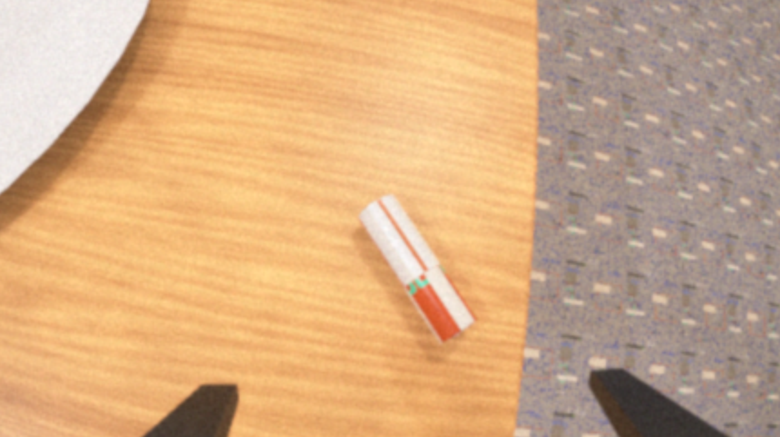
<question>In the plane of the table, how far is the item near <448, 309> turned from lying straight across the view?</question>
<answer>Approximately 56 deg</answer>
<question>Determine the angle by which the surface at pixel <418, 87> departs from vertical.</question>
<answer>Approximately 90 deg</answer>
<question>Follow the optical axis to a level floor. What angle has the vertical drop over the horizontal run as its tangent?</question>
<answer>Approximately 69 deg</answer>
